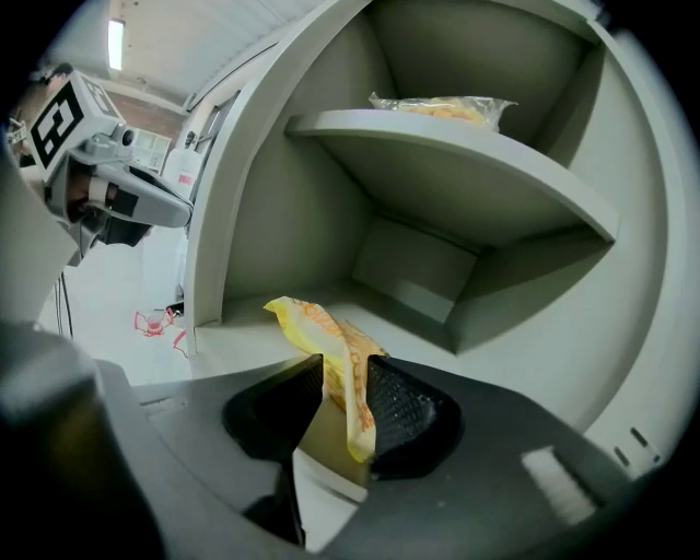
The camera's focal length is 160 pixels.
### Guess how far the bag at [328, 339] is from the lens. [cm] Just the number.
12.4

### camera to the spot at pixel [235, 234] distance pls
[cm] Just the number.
14.2

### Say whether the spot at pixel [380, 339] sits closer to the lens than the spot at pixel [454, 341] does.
yes

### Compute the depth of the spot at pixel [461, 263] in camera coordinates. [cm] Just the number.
36.9

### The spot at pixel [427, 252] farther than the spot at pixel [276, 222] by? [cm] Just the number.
22.3

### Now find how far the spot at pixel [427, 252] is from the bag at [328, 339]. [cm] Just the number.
37.1

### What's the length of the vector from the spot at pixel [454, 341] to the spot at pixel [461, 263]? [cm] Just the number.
20.0

